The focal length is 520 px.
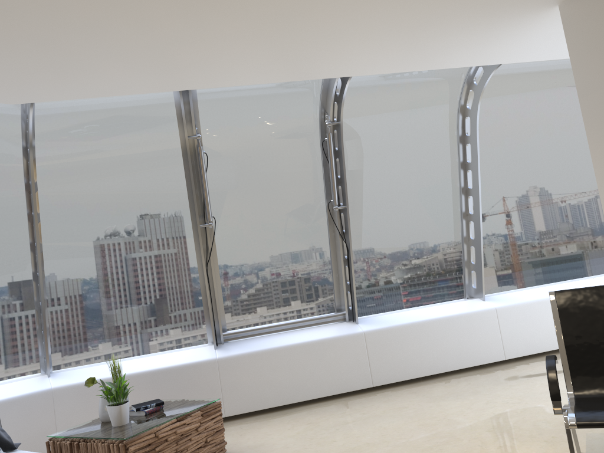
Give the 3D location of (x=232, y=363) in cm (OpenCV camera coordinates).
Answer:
(-69, 137, 522)

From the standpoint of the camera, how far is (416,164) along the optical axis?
232 inches

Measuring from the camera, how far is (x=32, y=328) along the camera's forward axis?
17.2ft

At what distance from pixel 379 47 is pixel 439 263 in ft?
9.94

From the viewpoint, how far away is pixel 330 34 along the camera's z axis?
361 centimetres

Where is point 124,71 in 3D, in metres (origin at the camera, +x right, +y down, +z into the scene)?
(-1.25, -1.09, 3.68)

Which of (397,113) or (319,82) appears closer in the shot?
(319,82)

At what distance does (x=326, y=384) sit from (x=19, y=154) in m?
3.75

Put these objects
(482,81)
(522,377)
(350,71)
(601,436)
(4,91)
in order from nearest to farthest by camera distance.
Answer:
(601,436), (4,91), (350,71), (522,377), (482,81)

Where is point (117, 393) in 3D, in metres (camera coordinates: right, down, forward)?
(-1.37, 1.24, 3.88)

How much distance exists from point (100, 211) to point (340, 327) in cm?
276

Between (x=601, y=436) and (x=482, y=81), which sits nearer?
(x=601, y=436)

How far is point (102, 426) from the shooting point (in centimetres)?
390

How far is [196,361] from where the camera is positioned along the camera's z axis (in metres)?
5.17

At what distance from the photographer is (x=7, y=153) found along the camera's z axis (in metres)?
4.88

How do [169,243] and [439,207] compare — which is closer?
[169,243]

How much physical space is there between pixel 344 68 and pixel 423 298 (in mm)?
3086

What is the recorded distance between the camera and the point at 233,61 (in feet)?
12.5

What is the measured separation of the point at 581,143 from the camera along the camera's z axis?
632 centimetres

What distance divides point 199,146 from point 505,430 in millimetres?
3579

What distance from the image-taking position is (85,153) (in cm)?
512

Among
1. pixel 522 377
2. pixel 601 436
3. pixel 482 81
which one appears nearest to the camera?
pixel 601 436

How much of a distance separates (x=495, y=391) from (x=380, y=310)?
1.68 meters
